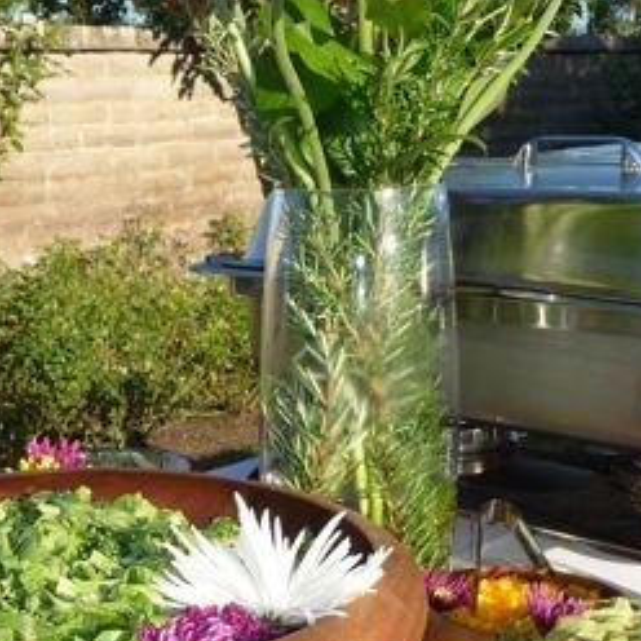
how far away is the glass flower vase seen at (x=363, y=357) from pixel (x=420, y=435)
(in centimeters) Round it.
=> 6 centimetres
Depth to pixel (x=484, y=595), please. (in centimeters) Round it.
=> 110 centimetres
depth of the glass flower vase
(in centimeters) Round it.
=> 112 centimetres
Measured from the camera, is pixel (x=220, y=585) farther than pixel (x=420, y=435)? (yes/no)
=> no
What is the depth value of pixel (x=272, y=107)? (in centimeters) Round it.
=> 112 centimetres
